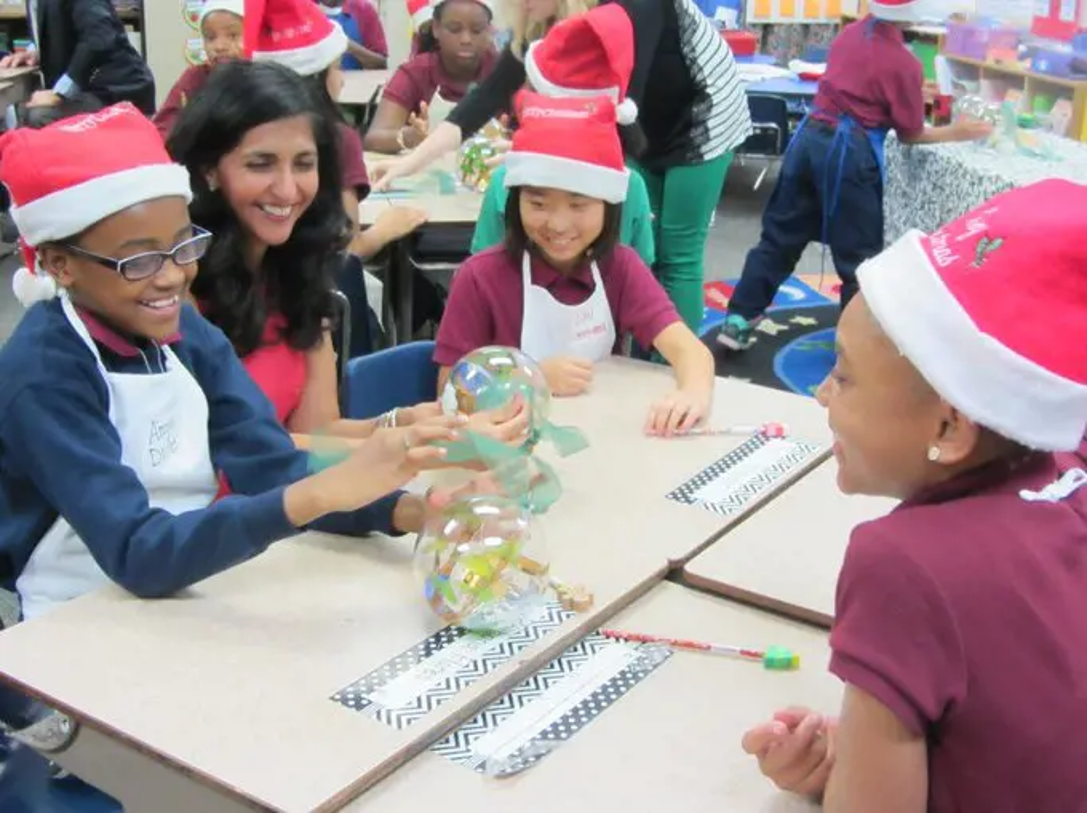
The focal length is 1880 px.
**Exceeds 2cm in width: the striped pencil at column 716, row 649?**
Nope.

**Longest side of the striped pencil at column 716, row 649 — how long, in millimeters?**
It's about 199mm long.

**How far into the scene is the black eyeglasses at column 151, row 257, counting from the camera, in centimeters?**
It's about 202.9cm away.

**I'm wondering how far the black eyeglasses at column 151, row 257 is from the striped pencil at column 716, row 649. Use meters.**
It's about 0.734m.

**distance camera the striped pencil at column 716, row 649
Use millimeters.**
I'd estimate 1877mm.

